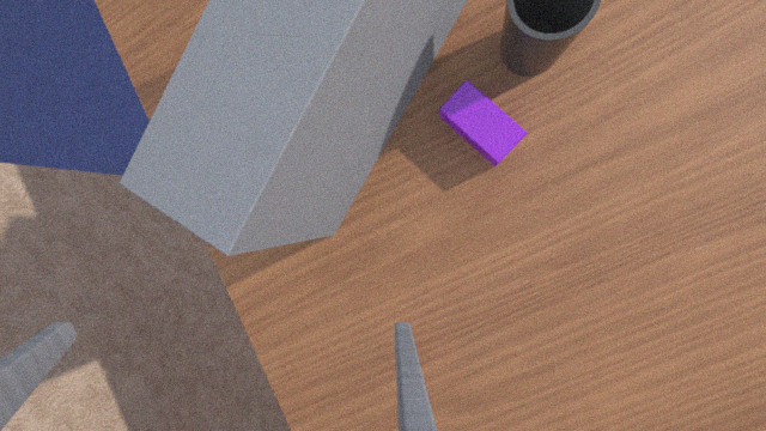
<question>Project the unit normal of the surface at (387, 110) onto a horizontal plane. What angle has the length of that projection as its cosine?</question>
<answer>0 degrees</answer>
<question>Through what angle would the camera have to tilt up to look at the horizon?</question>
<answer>79 degrees</answer>
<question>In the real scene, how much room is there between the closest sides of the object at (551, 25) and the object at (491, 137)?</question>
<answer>2.8 centimeters</answer>
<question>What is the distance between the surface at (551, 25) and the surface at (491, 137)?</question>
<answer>8.9 centimeters</answer>
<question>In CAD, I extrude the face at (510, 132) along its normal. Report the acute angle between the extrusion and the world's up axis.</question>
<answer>0 degrees</answer>
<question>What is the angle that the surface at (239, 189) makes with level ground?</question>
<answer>0 degrees</answer>
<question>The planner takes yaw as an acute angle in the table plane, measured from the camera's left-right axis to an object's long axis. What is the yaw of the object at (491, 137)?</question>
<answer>44 degrees</answer>
